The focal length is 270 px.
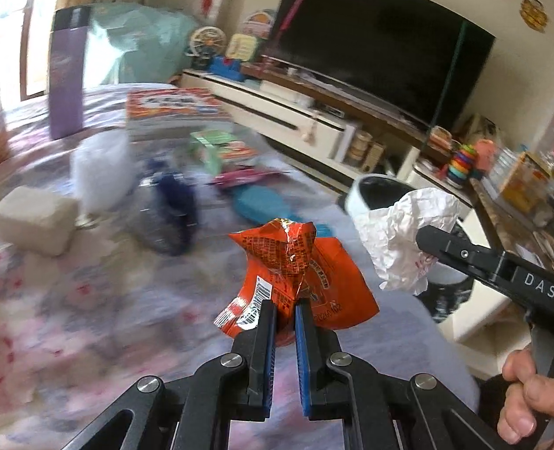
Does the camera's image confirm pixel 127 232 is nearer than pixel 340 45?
Yes

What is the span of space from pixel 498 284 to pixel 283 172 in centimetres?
26.9

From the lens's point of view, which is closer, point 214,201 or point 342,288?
point 342,288

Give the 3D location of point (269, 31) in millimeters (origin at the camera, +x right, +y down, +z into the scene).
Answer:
(-54, -1153, 1335)

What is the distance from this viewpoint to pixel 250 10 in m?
1.46

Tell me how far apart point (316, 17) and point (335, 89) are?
18.23 inches

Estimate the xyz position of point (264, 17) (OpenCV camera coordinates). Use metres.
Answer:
(-0.093, -1.360, 1.413)

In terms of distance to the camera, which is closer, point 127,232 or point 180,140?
point 127,232

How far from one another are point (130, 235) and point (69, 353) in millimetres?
109

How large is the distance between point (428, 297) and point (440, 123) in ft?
4.27

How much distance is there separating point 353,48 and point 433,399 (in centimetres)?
156.2

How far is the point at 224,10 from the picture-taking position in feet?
4.88

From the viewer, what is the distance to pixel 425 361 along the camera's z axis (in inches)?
7.25

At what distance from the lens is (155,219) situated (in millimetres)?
185

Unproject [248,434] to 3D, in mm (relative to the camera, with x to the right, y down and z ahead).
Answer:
(-18, 117, 121)

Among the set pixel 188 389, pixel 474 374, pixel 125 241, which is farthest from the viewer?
pixel 474 374

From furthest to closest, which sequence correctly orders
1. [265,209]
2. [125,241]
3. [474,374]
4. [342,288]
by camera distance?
[474,374]
[265,209]
[125,241]
[342,288]

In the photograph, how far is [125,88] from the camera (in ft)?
1.55

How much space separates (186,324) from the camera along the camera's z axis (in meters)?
0.17

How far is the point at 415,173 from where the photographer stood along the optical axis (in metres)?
1.22

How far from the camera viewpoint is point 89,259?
6.83 inches

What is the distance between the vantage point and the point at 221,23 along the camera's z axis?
5.046 feet

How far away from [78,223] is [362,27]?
1.53 meters
